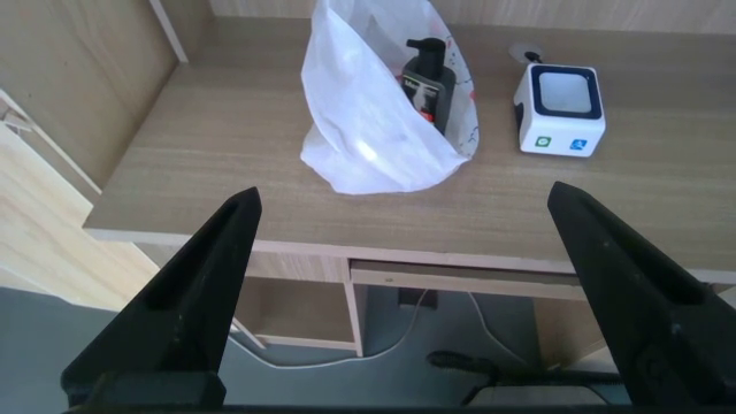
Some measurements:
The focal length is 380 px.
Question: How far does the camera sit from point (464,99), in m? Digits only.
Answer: 0.491

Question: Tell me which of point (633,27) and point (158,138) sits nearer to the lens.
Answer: point (158,138)

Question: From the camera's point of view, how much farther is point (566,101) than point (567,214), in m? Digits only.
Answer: 0.352

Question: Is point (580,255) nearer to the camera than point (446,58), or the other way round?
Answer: point (580,255)

